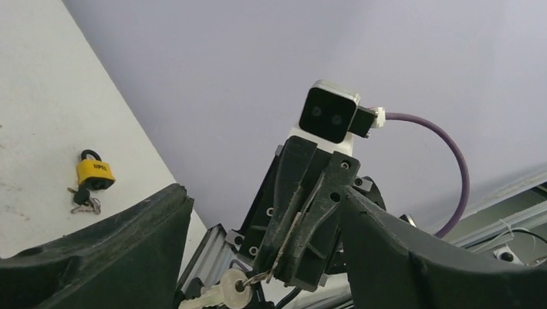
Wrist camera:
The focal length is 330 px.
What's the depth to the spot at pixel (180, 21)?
Approx. 71.7 centimetres

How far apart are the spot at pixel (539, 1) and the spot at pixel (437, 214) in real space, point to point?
Approx. 51.3 centimetres

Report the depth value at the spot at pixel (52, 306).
Approx. 5.9 centimetres

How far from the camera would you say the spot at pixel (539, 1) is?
Approx. 68.8 centimetres

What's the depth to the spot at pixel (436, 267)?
Approx. 6.2 centimetres

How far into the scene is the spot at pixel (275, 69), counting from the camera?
Approx. 72.9 centimetres

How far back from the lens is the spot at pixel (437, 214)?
Approx. 83.7 centimetres

